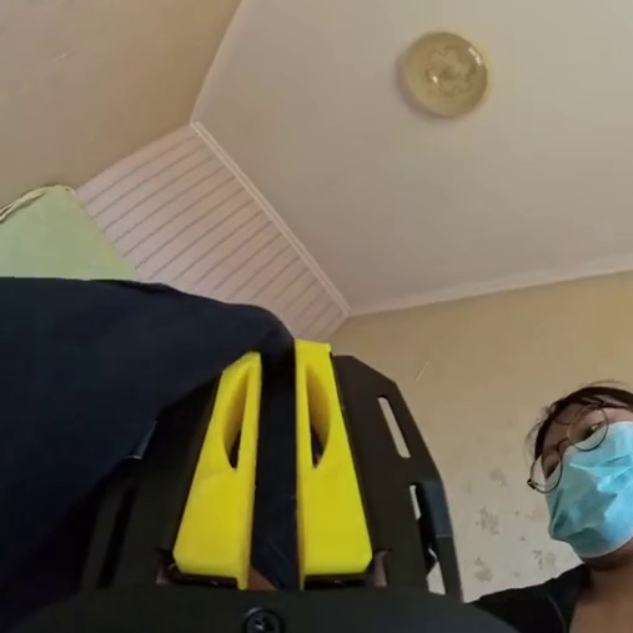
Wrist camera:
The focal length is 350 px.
Which one's further back, the surface at (468, 110) or the surface at (219, 74)?
the surface at (219, 74)
If you measured from the camera, would the surface at (331, 176) or the surface at (355, 260) be closer?
the surface at (331, 176)
What's the range from the camera to the surface at (1, 210)?
around 5.4 feet
Where along the depth axis is the surface at (154, 100), counting from the camera?
around 7.0 feet
Estimate how far from the lens the surface at (316, 86) is.
around 6.4 feet
